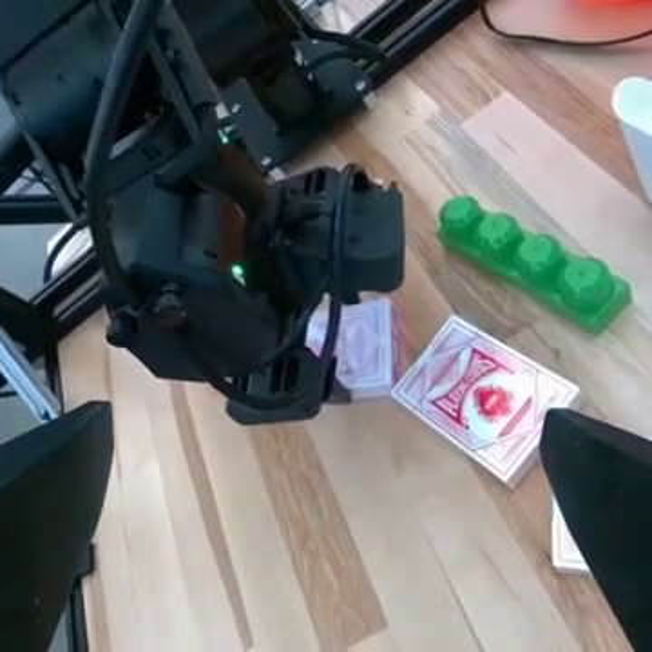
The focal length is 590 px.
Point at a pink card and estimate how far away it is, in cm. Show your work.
Pixel: (475, 388)
Opposite edges: (452, 440), (517, 353)
Size in pixels = sqrt((517 - 452)^2 + (440 - 353)^2) = 109 px
Actual size ≈ 6.4 cm
Depth = focal length * actual size / size in pixels = 590 * 6.4 / 109 = 34.6 cm
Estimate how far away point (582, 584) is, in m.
0.296
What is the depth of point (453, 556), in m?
0.335
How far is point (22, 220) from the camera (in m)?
0.534
